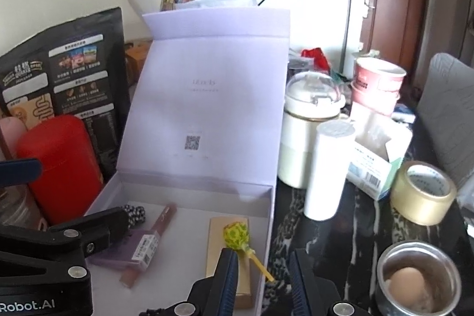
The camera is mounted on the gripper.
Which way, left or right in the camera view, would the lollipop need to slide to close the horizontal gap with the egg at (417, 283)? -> right
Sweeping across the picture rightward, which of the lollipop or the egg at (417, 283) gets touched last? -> the egg
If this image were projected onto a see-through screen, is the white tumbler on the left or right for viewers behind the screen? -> left
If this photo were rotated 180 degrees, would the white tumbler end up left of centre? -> yes
